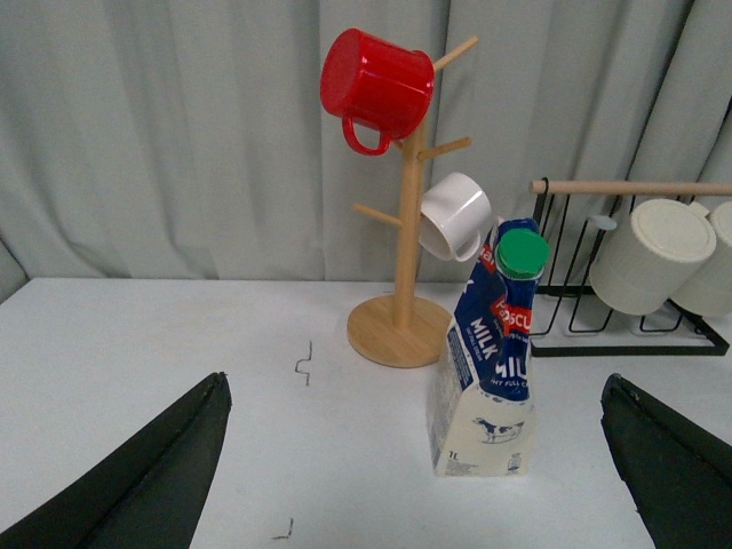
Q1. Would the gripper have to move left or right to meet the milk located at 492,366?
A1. right

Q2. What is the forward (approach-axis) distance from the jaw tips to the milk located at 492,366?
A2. approx. 0.161 m

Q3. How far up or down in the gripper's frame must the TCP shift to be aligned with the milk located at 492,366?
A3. 0.135 m down

